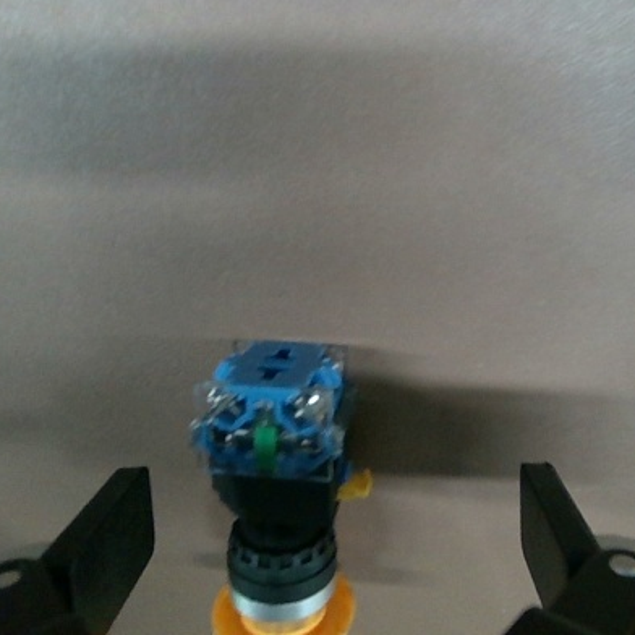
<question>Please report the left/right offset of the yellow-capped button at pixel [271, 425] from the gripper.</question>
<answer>Left 14mm.</answer>
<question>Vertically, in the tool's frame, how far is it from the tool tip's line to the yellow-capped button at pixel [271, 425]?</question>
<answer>Up 21mm.</answer>
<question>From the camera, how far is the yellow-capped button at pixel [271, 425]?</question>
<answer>~145mm.</answer>
